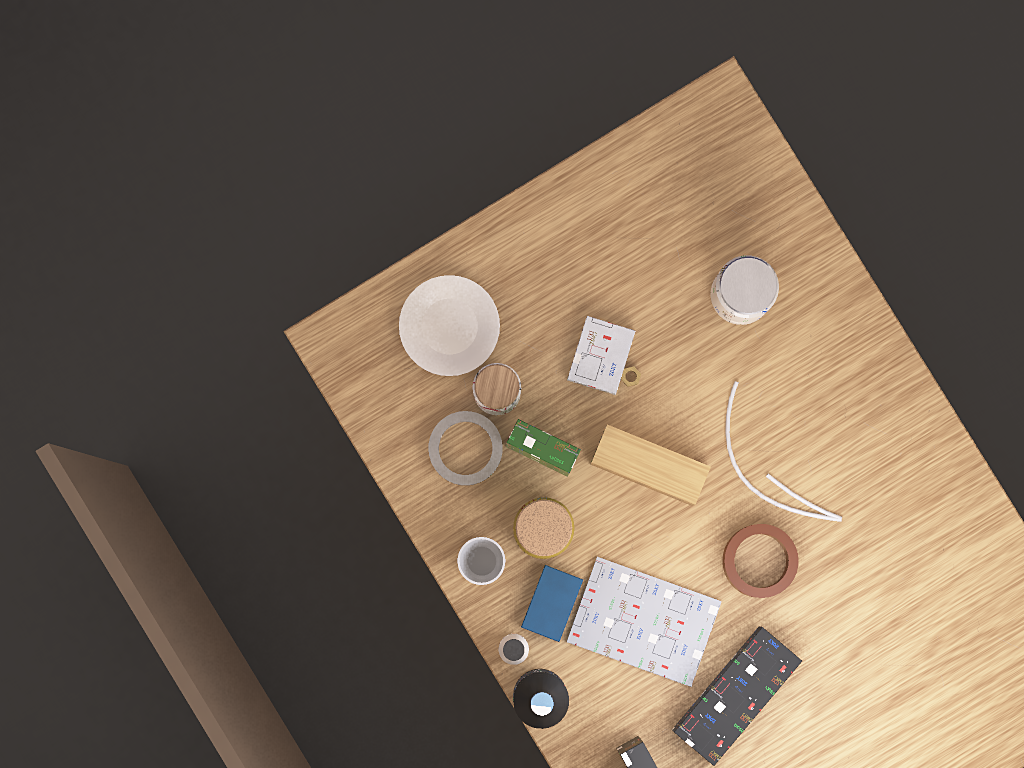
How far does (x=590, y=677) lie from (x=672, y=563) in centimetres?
19.8

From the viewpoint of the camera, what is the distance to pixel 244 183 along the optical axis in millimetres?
5376

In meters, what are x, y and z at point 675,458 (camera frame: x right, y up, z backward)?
(0.228, -0.104, -4.609)

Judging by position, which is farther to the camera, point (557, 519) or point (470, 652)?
point (470, 652)

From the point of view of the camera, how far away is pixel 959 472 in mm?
4689

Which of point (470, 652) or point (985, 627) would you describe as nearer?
point (985, 627)

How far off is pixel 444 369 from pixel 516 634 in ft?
1.275

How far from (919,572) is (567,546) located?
1.671 ft

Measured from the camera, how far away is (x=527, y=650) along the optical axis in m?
4.598

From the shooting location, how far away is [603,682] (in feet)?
15.326

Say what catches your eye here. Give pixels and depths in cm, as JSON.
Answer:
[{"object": "jar", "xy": [497, 389], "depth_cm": 456.3}]

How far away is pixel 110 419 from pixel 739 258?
127.0 cm

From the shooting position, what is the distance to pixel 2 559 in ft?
17.523

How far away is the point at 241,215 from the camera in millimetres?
5373

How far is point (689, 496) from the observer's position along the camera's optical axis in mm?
4606

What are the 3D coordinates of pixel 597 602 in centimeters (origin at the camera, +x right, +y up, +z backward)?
(12.1, -30.8, -466.8)

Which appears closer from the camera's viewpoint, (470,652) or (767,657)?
(767,657)

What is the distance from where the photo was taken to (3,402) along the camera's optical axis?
17.570ft
